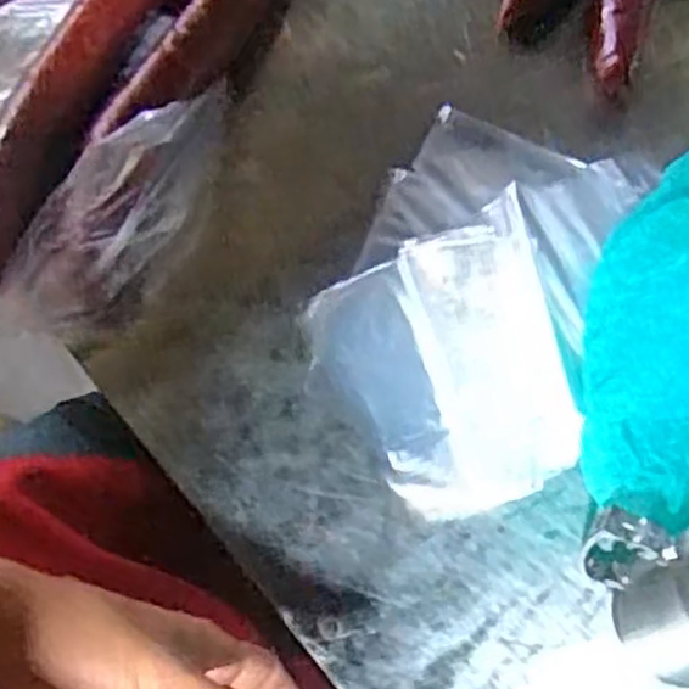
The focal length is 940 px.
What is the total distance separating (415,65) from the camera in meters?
0.647

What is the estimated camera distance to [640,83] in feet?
2.078

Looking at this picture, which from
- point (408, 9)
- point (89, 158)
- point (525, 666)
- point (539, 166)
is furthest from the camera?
point (408, 9)

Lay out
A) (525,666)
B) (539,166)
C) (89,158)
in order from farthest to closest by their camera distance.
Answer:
(539,166), (89,158), (525,666)

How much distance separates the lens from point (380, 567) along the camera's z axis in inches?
19.92

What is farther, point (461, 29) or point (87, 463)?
point (461, 29)

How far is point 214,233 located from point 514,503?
0.241 metres

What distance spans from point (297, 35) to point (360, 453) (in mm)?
290

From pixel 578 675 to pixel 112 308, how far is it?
33.2 cm

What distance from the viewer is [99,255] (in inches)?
21.07

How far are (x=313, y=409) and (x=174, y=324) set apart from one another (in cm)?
9.6

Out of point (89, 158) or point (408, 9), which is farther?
point (408, 9)

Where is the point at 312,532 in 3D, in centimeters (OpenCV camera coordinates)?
(-1.7, 10.5, 51.5)

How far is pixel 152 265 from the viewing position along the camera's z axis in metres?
0.560

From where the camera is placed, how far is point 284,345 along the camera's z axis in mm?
563

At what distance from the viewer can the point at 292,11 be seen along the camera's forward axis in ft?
2.151

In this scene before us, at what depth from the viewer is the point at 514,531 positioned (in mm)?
512

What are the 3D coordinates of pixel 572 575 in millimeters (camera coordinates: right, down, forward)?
(127, 128, 502)

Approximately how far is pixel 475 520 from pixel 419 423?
0.212 feet

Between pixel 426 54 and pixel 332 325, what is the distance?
211 mm

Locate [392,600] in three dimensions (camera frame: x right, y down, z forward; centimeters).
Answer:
(2.7, 14.0, 49.9)

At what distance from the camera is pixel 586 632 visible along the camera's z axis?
19.25 inches

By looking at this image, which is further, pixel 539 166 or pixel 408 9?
pixel 408 9
